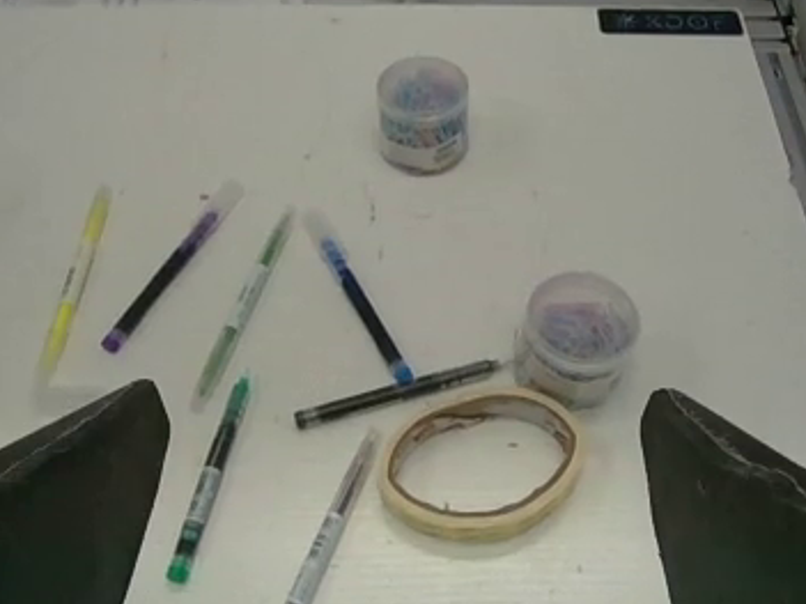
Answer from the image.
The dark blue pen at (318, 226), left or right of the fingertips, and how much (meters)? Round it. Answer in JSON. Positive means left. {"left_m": 0.07}
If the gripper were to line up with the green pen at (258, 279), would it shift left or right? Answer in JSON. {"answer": "left"}
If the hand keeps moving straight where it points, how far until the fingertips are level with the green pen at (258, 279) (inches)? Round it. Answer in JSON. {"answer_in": 11}
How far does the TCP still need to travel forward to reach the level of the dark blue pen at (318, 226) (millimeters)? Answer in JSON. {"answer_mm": 321}
